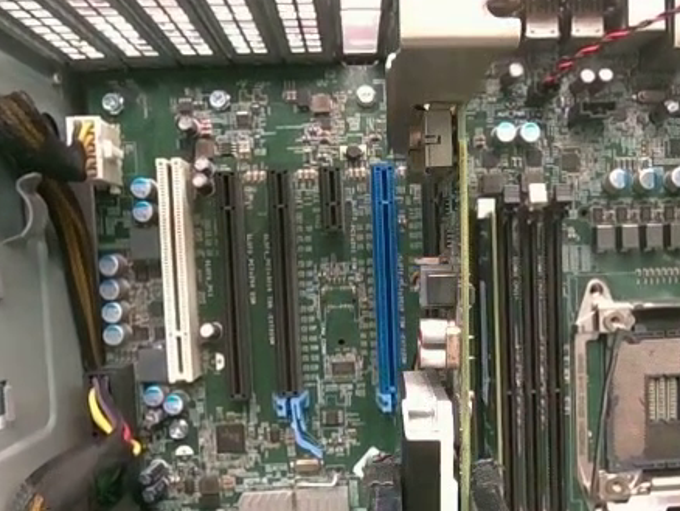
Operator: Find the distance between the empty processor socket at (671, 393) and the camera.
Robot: 9.6 inches.
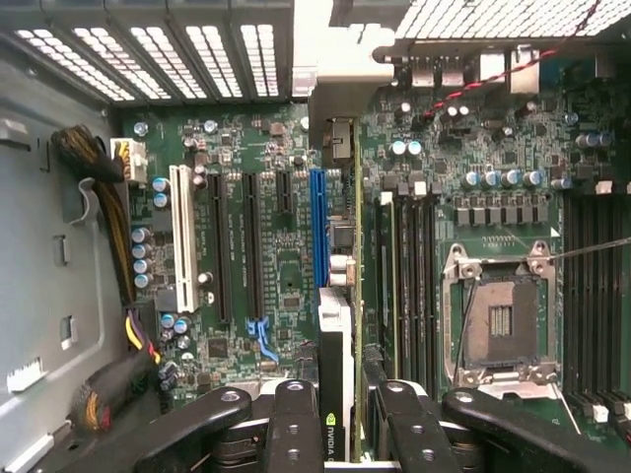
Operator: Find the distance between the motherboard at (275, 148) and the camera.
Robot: 9.4 inches.
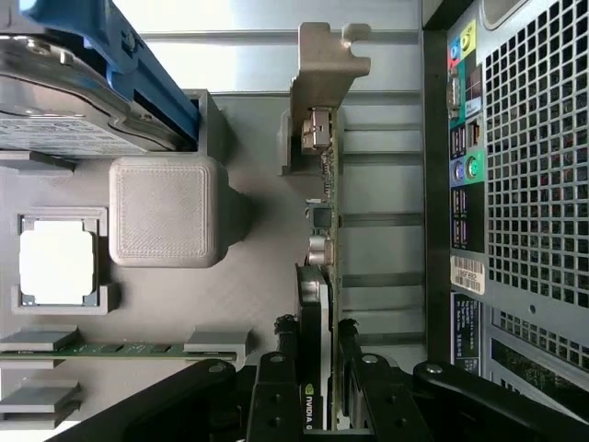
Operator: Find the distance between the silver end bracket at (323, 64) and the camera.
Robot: 4.5 inches.
